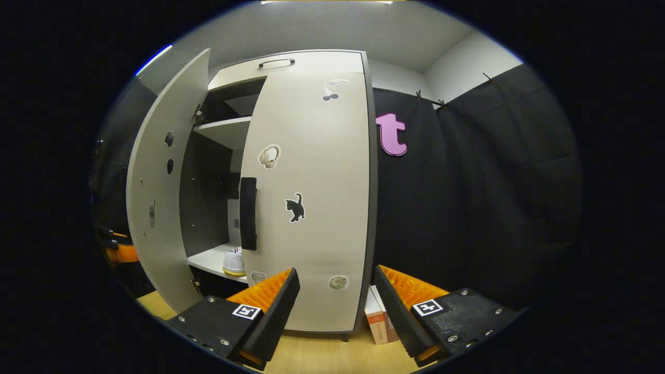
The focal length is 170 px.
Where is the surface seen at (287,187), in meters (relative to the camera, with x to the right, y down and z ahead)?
(-0.086, -0.007, 0.297)

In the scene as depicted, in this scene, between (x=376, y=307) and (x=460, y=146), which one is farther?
(x=460, y=146)

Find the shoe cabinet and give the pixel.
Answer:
[311, 59]

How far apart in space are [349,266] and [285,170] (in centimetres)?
24.4

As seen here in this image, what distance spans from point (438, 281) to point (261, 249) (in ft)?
3.35

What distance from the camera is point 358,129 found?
316 millimetres

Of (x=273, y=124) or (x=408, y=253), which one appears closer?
(x=273, y=124)

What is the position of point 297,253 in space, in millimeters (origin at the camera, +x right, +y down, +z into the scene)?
(-69, 134, 292)

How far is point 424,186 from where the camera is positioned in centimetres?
79.2

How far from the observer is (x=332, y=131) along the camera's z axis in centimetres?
31.2

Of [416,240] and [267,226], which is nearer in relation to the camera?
[267,226]

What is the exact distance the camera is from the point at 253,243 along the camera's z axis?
250 millimetres

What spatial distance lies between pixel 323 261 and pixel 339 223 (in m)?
0.09

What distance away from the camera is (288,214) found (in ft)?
0.97

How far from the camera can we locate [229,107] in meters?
0.53

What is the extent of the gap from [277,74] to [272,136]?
9.43 inches

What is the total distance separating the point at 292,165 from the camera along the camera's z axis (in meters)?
0.30

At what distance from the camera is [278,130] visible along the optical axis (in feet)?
0.99
